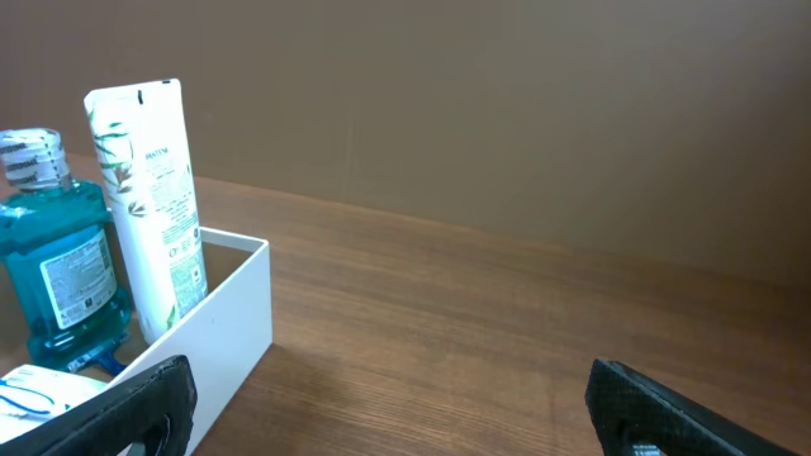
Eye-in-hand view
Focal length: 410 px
In the end effector's own frame, reaching the white-green tube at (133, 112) takes a move of 6.1 inches left, 1.3 inches up and 6.6 inches forward.
The forward distance from the fingertips along the tool axis to the blue mouthwash bottle is 6.5 inches.
With the gripper as reference, the blue mouthwash bottle sits to the left.
